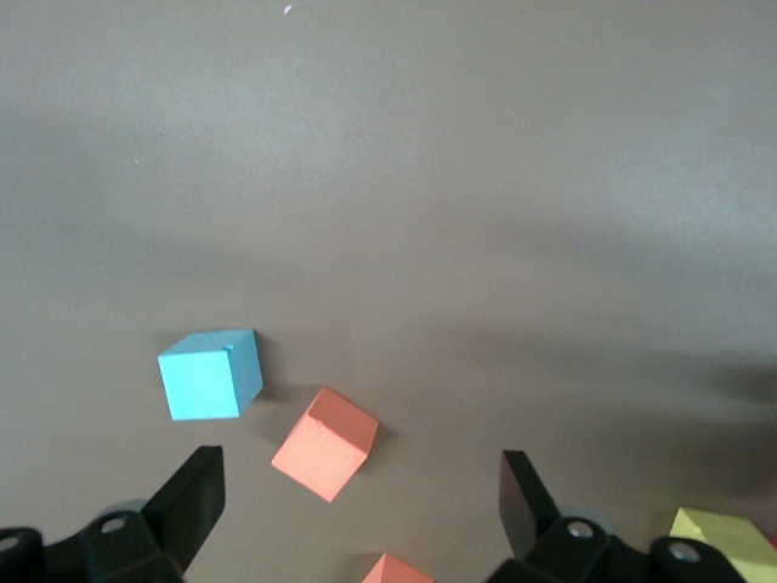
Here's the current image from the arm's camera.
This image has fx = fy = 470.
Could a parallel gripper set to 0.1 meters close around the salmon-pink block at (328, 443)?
yep
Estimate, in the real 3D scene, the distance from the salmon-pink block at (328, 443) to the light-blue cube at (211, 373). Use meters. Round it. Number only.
0.11
